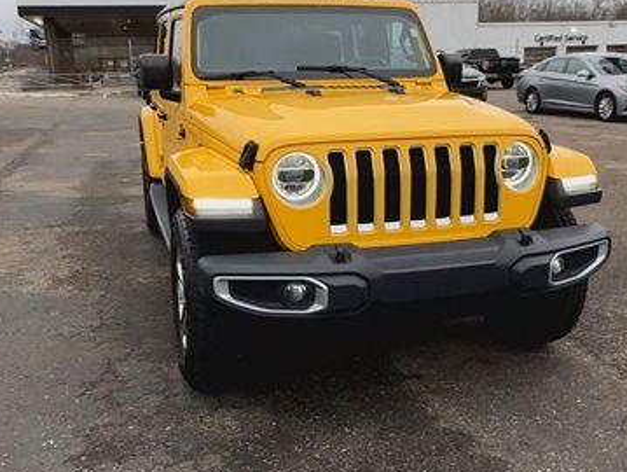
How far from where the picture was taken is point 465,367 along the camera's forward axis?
3851 mm

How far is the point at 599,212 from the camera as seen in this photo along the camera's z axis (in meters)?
7.24

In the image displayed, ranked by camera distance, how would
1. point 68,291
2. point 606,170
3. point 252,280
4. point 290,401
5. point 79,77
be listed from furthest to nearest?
point 79,77 > point 606,170 > point 68,291 > point 290,401 > point 252,280

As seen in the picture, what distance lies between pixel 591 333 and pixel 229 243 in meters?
2.34

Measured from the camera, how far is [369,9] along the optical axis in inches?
185

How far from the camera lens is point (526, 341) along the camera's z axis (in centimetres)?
397

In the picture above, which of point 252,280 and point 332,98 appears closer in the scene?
point 252,280

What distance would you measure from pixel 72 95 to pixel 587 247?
32228 millimetres

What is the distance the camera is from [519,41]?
162ft

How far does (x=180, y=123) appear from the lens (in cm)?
452

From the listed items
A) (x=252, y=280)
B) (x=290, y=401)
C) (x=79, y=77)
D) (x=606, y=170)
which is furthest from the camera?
(x=79, y=77)

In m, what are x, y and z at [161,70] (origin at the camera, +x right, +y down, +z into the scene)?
(-0.90, -0.98, 4.31)

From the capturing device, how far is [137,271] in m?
5.73

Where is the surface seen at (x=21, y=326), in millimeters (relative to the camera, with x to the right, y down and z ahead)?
(-1804, 551, 4669)

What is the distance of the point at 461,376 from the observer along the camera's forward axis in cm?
376

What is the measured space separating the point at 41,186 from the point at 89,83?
33943 millimetres

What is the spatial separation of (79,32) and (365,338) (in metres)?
51.1

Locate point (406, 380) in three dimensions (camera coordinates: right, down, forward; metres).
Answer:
(0.48, 0.74, 3.73)

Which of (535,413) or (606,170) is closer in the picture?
(535,413)

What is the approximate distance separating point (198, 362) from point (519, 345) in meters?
1.79

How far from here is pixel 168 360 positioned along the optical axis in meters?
4.07

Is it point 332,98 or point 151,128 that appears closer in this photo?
point 332,98

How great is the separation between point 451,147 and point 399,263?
2.06 feet
